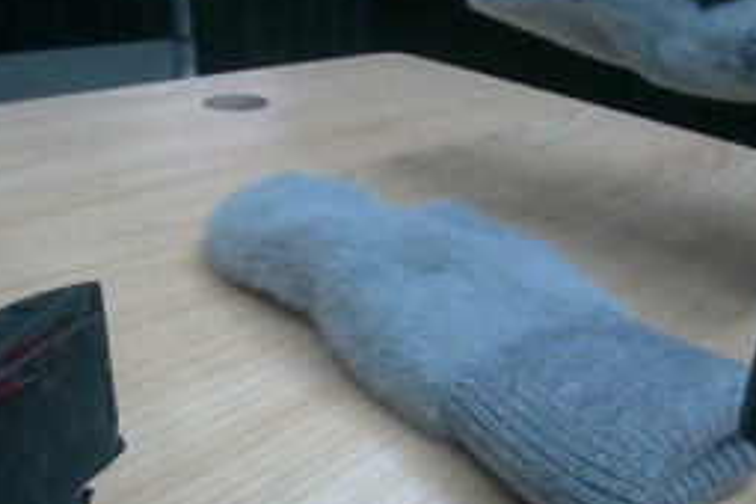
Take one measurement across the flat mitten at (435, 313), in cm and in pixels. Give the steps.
Actual size ≈ 20.7 cm
Edge pixels: (240, 192), (726, 494)
Apparent size = sqrt((726 - 240)^2 + (494 - 192)^2) = 572 px
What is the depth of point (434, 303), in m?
0.208
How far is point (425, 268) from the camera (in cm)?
22.6
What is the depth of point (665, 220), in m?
0.343
